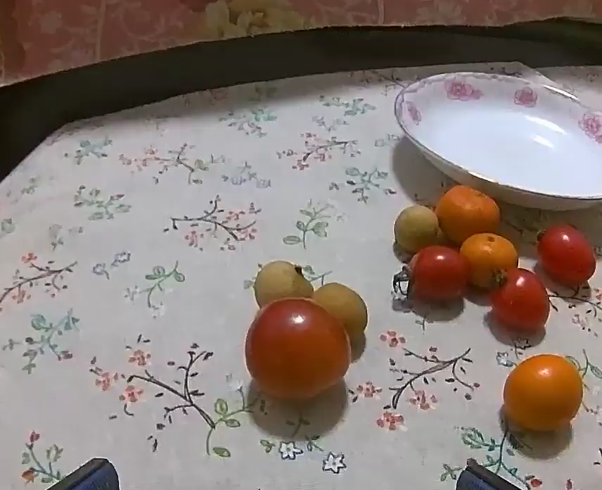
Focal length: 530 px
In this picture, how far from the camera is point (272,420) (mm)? Roughly 203 mm from the viewpoint.
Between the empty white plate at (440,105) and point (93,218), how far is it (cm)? Looks like 26.3 cm.
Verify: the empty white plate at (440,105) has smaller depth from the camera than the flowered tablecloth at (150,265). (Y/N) N
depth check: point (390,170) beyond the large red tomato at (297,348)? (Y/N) Y
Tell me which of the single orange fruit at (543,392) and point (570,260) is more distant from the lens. I'd go with point (570,260).
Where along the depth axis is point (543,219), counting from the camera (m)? About 0.301 m.
